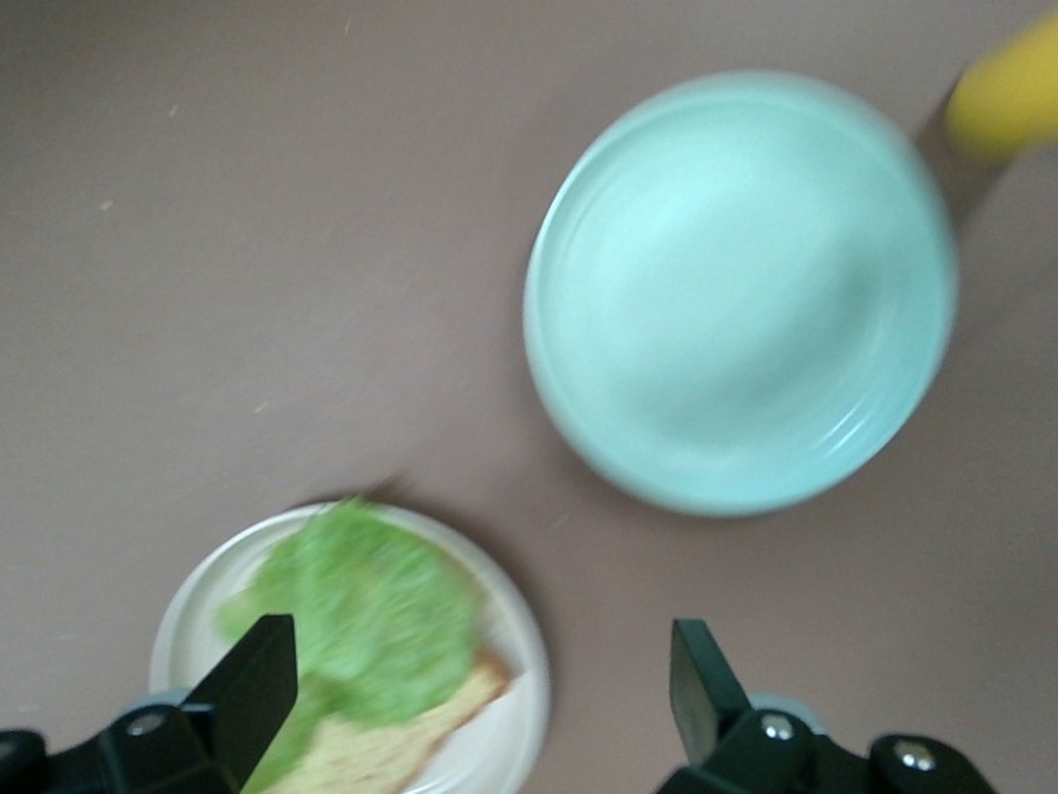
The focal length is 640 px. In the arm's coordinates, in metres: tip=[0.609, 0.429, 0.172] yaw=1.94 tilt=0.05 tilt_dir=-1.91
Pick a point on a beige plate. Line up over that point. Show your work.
Beige plate: pixel (514, 697)
Spot straight below the gripper: (522, 485)
Offset right in the picture ≈ -0.006 m
Offset up in the picture ≈ -0.110 m
Picture right, in the arm's axes = (cos(yaw), sin(yaw)) = (cos(1.94), sin(1.94)) = (-0.361, 0.933)
Picture up, in the arm's axes = (-sin(yaw), cos(yaw)) = (-0.933, -0.361)
Move = offset right × picture right + offset up × picture up = -0.006 × (-0.361, 0.933) + (-0.110) × (-0.933, -0.361) = (0.105, 0.034) m
New position = tip + move = (0.609, 0.429) + (0.105, 0.034) = (0.714, 0.463) m
Length of the move = √(0.105² + 0.034²) = 0.110 m
Lined up to begin with (within 0.02 m)? 0.110 ≥ 0.02, so no
